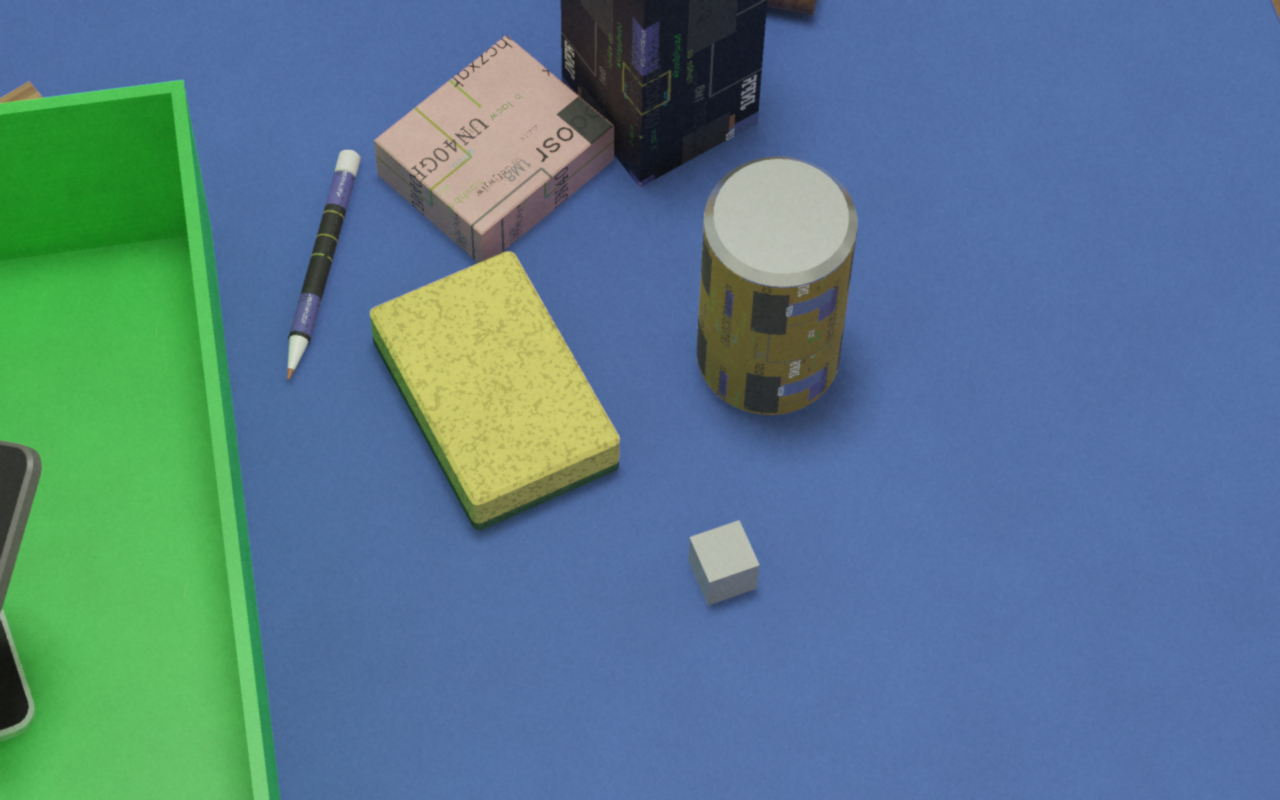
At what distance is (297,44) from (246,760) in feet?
1.234

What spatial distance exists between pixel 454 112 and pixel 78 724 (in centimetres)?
33.9

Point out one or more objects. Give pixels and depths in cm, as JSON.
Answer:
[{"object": "pen", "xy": [322, 256], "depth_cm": 151.7}, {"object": "box", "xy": [494, 150], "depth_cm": 152.2}]

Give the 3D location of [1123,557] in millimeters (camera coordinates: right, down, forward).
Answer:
(216, 70, 1458)

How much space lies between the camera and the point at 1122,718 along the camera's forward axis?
1420mm

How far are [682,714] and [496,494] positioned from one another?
0.416 ft

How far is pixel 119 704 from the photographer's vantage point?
1.414m

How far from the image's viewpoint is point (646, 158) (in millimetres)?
1530

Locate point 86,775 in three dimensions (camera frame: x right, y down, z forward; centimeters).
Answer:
(-23.7, 16.1, 139.8)

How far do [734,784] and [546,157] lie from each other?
1.029 ft

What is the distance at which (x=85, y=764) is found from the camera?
1.400 m

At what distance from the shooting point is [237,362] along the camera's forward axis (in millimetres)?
1501

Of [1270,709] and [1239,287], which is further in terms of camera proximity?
[1239,287]

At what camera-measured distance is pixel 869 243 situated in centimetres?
153.6

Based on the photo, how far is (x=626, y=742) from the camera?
1412 millimetres

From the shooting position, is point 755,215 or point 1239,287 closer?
point 755,215

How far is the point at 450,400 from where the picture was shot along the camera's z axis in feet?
4.792

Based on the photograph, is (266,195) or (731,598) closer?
(731,598)
